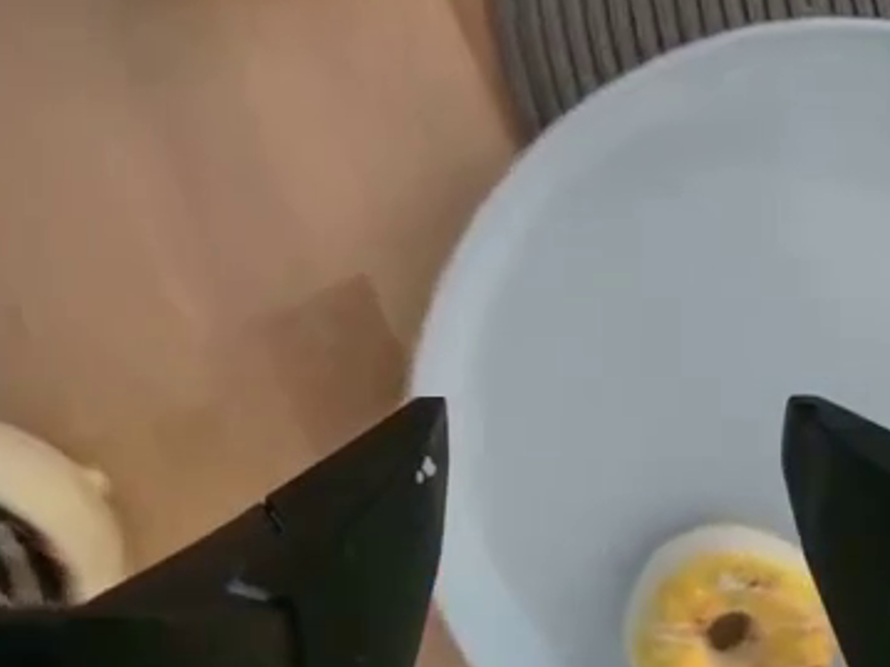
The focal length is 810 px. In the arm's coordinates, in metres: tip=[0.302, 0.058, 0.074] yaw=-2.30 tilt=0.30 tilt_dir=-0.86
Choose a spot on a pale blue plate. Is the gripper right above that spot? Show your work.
Pale blue plate: at (588, 261)
Spot straight below the gripper: (588, 360)
Gap right in the image ≈ 0.000 m
Gap up in the image ≈ 0.024 m
Image right, in the arm's axes = (cos(yaw), sin(yaw)) = (cos(-2.30), sin(-2.30)) = (-0.666, -0.746)
Image up, in the arm's axes = (-sin(yaw), cos(yaw)) = (0.746, -0.666)
Move = gap right × image right + gap up × image up = 0.000 × (-0.666, -0.746) + 0.024 × (0.746, -0.666) = (0.018, -0.016) m
Target = tip + move = (0.302, 0.058) + (0.018, -0.016) = (0.320, 0.042) m
Length of the move = √(0.018² + (-0.016)²) = 0.024 m
Lined up (within 0.02 m)? 0.024 ≥ 0.02, so no
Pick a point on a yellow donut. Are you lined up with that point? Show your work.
Yellow donut: at (732, 628)
Spot straight below the gripper: (588, 360)
Gap right in the image ≈ 0.035 m
Gap up in the image ≈ -0.064 m
Image right, in the arm's axes = (cos(yaw), sin(yaw)) = (cos(-2.30), sin(-2.30)) = (-0.666, -0.746)
Image up, in the arm's axes = (-sin(yaw), cos(yaw)) = (0.746, -0.666)
Move = gap right × image right + gap up × image up = 0.035 × (-0.666, -0.746) + (-0.064) × (0.746, -0.666) = (-0.071, 0.017) m
Target = tip + move = (0.302, 0.058) + (-0.071, 0.017) = (0.231, 0.075) m
Length of the move = √((-0.071)² + 0.017²) = 0.073 m
Lined up (within 0.02 m)? 0.073 ≥ 0.02, so no
